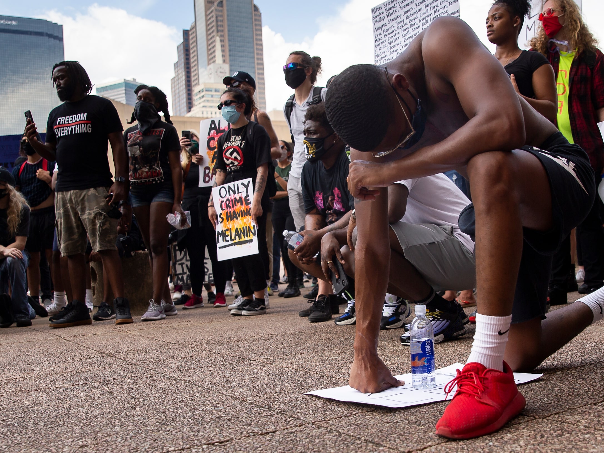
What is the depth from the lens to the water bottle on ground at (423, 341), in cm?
198.8
